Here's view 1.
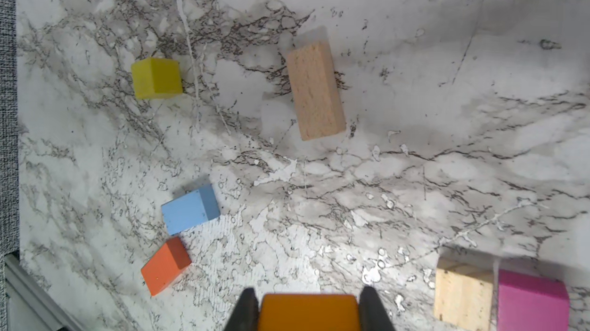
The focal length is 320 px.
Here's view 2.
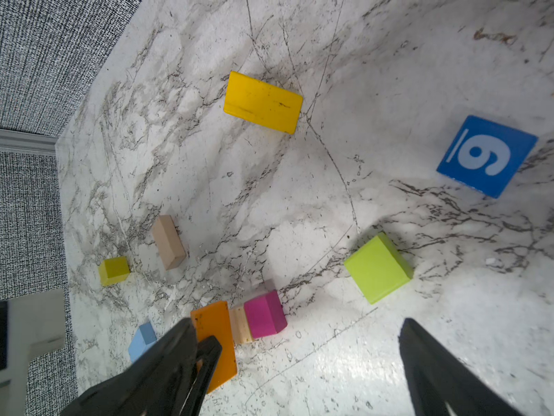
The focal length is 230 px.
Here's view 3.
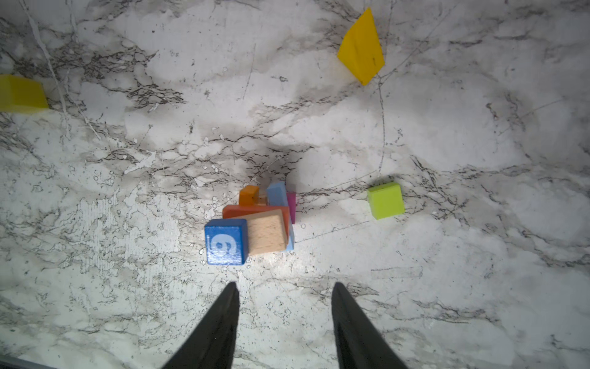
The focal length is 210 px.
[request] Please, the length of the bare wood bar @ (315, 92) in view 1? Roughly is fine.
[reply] About 2 inches
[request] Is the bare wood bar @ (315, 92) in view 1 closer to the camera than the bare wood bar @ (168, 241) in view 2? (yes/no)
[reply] Yes
